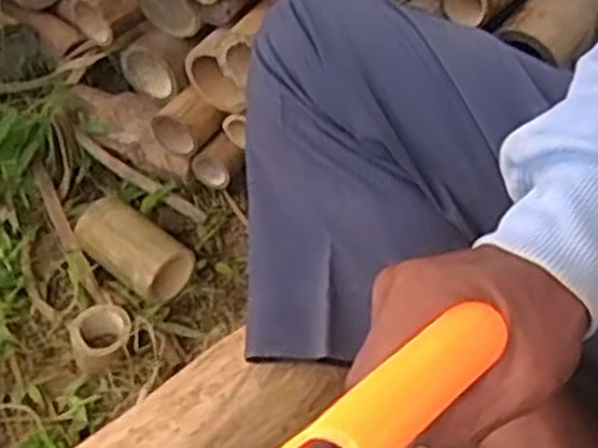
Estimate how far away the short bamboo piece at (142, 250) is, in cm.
72.8
